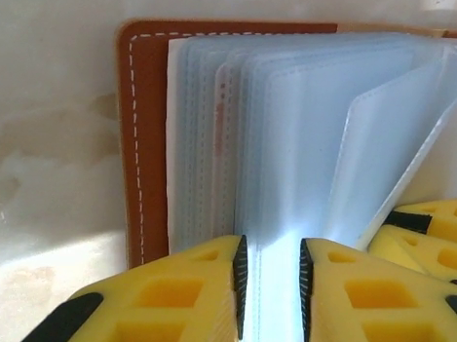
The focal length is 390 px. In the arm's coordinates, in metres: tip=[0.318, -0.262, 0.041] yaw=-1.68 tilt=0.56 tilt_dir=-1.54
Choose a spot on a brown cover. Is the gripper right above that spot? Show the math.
Brown cover: pixel (142, 38)
Spot straight below the gripper: (261, 240)
Offset right in the image ≈ -0.021 m
Offset up in the image ≈ 0.051 m
Image right, in the arm's axes = (cos(yaw), sin(yaw)) = (cos(-1.68), sin(-1.68)) = (-0.109, -0.994)
Image up, in the arm's axes = (-sin(yaw), cos(yaw)) = (0.994, -0.109)
Move = offset right · image right + offset up · image up = -0.021 · (-0.109, -0.994) + 0.051 · (0.994, -0.109) = (0.053, 0.015) m
New position = tip + move = (0.318, -0.262) + (0.053, 0.015) = (0.371, -0.247) m
Distance to move = √(0.053² + 0.015²) = 0.055 m
Lined up (within 0.02 m)? 0.055 ≥ 0.02, so no
